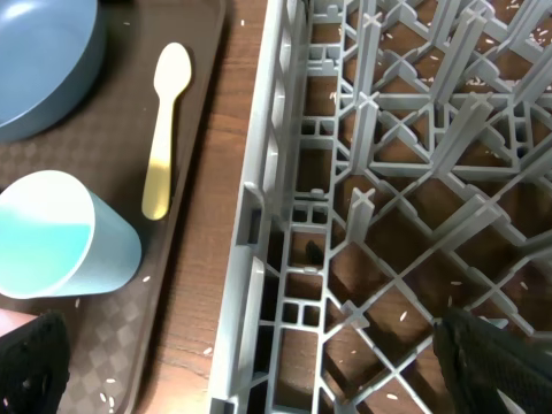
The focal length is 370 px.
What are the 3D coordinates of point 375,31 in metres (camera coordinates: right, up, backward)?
(0.056, 0.099, -0.214)

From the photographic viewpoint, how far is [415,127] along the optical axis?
0.278 meters

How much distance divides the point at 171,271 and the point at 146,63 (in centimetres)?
19.7

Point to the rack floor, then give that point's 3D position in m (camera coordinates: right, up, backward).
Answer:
[434, 173], at (0.105, 0.023, -0.259)

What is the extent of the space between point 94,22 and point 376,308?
0.313m

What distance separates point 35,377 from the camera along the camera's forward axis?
77 mm

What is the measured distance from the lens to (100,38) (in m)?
0.312

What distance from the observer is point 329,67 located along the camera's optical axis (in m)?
0.298

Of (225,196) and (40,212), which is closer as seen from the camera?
(40,212)

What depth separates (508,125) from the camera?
0.858 feet

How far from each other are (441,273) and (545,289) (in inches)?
2.34

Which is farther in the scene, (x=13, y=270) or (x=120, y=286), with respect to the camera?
(x=120, y=286)

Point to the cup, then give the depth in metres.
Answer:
[54, 247], 0.249 metres

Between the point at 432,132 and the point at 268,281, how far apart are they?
6.04 inches

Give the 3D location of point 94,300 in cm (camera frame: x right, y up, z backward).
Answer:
(-13.8, -7.2, -27.4)

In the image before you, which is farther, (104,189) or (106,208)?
(104,189)

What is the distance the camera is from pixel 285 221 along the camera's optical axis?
249 millimetres

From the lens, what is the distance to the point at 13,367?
6.9 centimetres

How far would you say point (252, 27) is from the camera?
0.335 meters
